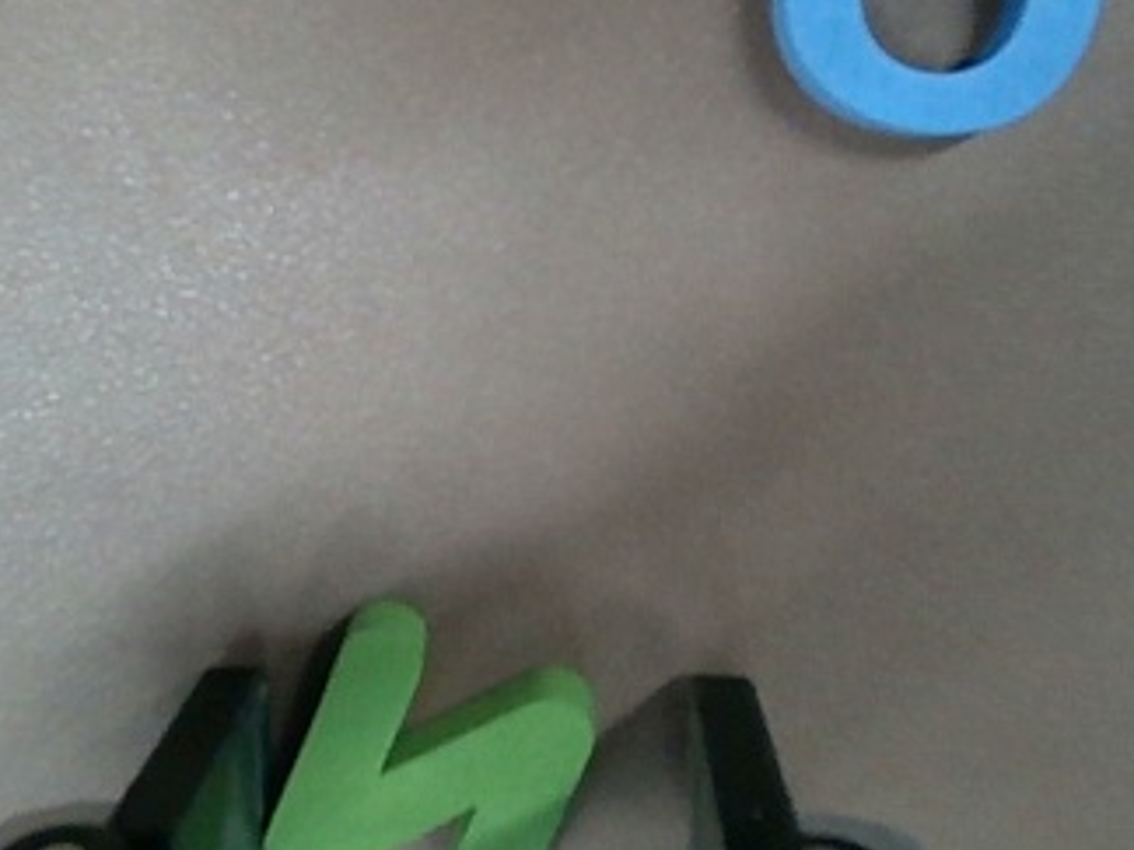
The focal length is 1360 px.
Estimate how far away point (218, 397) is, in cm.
15.0
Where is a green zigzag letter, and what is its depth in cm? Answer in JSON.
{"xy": [439, 792], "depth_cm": 14.7}
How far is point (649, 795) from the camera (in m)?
0.16
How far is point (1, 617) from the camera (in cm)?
15.2
